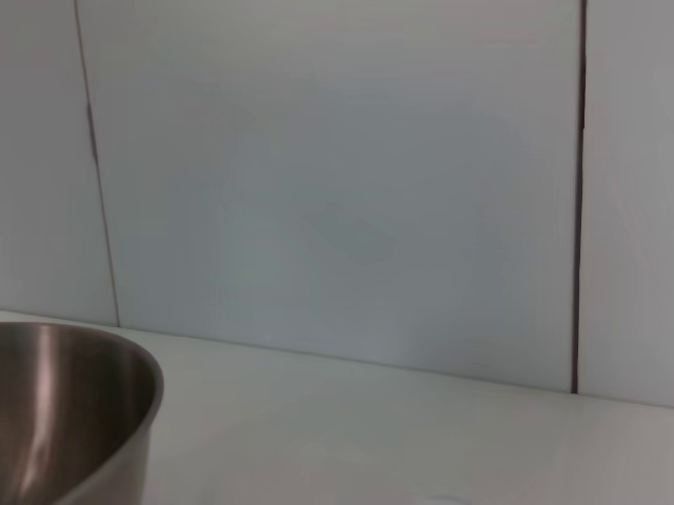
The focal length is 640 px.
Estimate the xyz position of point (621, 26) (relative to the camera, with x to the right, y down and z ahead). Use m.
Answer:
(0.154, -0.126, 0.357)

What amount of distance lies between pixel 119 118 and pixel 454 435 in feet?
1.212

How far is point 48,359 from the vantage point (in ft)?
0.991

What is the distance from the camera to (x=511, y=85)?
0.391 m

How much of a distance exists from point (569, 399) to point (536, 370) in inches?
1.04

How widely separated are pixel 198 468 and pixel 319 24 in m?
0.296

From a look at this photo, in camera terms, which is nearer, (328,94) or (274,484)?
(274,484)

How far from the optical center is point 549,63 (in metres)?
0.379

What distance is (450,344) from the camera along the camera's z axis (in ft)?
1.480

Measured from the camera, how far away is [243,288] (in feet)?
1.704

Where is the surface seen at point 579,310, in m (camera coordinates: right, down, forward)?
(0.149, 0.036, 0.406)

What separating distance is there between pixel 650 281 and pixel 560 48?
147 mm

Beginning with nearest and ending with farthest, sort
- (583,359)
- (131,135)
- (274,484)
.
(274,484)
(583,359)
(131,135)

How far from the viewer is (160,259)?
0.552 metres

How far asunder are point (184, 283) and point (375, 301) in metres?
0.177

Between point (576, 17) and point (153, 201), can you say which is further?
point (153, 201)

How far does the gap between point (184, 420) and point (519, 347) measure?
22.7 cm

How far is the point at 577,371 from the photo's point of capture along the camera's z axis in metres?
0.417

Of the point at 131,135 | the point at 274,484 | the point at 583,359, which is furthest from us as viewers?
the point at 131,135

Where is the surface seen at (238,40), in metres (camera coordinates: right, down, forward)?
(-0.077, -0.156, 0.469)

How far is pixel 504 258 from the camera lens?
41.7cm

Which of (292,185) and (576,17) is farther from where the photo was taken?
(292,185)

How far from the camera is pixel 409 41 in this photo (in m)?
0.413
